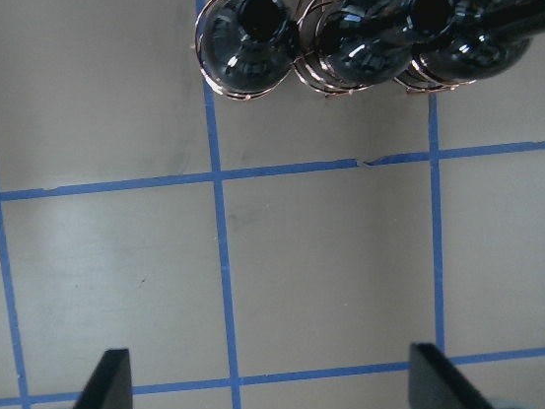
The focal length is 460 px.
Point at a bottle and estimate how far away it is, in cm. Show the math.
Position in the image: (253, 56)
Endpoints: (201, 44), (298, 40)
Size in the image = sqrt((298 - 201)**2 + (44 - 40)**2) = 97 px
Real size ~ 6.9 cm
Depth = focal length * real size / size in the image = 460 * 6.9 / 97 = 32.7 cm
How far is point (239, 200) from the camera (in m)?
0.502
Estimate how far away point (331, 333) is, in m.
0.522
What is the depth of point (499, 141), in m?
0.496
